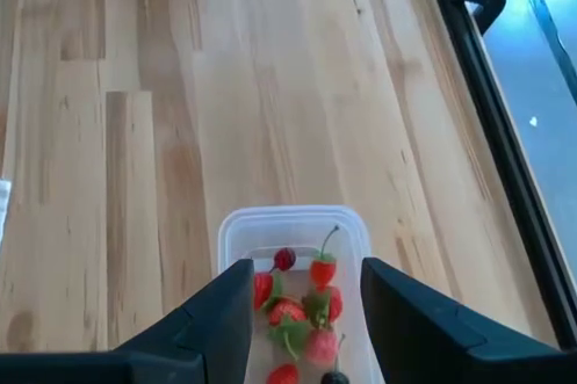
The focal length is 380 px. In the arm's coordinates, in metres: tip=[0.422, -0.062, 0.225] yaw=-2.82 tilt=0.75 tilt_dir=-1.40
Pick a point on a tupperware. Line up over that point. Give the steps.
Tupperware: pixel (233, 232)
Where the gripper would land: (253, 330)
Offset right in the image ~ -0.020 m
Offset up in the image ~ 0.085 m
Image right, in the arm's axes = (cos(yaw), sin(yaw)) = (cos(-2.82), sin(-2.82)) = (-0.949, -0.316)
Image up, in the arm's axes = (-sin(yaw), cos(yaw)) = (0.316, -0.949)
Move = offset right * image right + offset up * image up = -0.020 * (-0.949, -0.316) + 0.085 * (0.316, -0.949) = (0.046, -0.074) m
Goal = tip + move = (0.422, -0.062) + (0.046, -0.074) = (0.468, -0.136) m
Length of the move = sqrt(0.046**2 + (-0.074)**2) = 0.087 m
Already lined up (within 0.02 m)? 0.087 >= 0.02, so no
